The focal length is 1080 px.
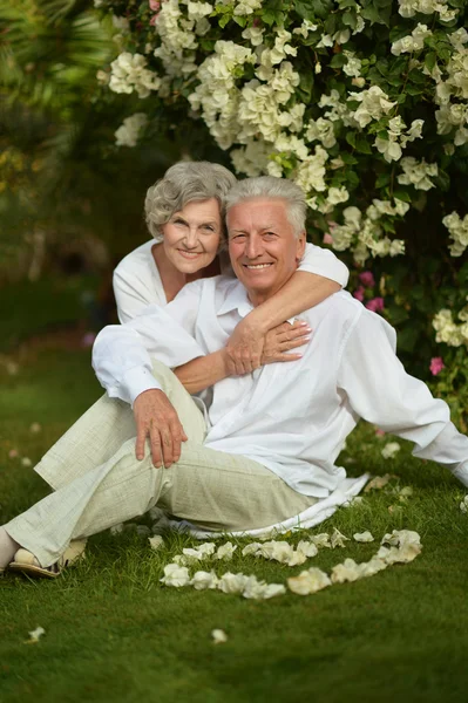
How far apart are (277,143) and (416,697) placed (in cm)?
285

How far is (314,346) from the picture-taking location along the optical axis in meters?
4.15

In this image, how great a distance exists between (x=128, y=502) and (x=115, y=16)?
3.09 metres

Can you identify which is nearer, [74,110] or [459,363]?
[459,363]

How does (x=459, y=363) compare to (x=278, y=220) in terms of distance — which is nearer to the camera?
(x=278, y=220)

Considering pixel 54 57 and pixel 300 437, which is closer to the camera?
pixel 300 437

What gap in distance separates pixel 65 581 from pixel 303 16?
99.7 inches

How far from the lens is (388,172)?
5.00 meters

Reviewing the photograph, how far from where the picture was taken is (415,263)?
214 inches

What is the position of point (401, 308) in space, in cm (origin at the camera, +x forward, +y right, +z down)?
(538, 83, -21)

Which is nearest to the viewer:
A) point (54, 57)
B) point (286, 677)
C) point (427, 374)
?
point (286, 677)

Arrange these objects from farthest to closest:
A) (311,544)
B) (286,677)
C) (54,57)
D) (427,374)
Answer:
(54,57), (427,374), (311,544), (286,677)

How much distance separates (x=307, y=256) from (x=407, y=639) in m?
1.79

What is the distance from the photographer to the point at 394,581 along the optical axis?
3.45 meters

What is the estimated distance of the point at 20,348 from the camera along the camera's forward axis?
480 inches

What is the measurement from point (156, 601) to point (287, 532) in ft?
2.39

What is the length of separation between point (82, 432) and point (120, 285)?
2.64ft

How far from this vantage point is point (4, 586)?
3805 mm

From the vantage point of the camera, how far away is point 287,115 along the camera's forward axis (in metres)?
4.79

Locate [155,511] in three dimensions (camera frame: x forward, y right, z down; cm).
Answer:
(451, -33, 67)

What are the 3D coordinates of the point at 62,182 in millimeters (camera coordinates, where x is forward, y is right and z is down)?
(8508, -1347, -1333)

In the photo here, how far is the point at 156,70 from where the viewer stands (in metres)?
5.45

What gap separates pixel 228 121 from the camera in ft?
16.3
